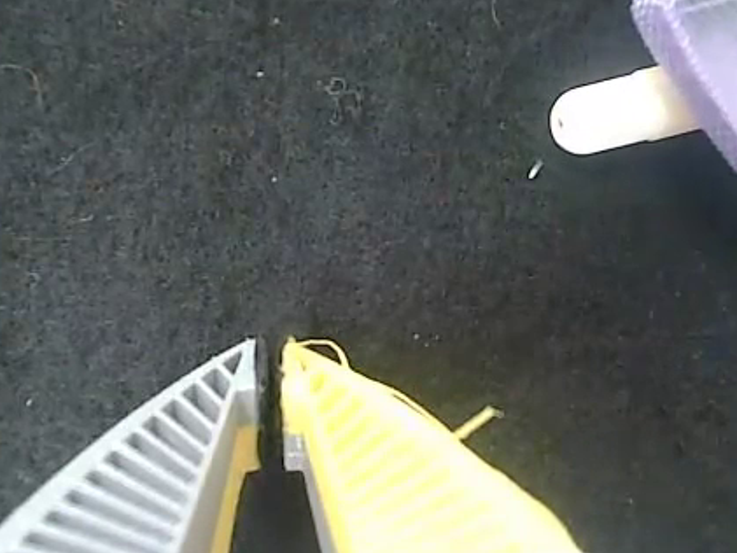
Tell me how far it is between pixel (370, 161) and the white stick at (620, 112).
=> Roughly 0.050 m in a straight line.
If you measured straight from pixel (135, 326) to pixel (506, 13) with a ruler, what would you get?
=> I'd say 0.098 m.
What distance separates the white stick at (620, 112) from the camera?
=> Depth: 0.154 m.
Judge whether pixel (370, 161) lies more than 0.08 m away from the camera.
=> Yes
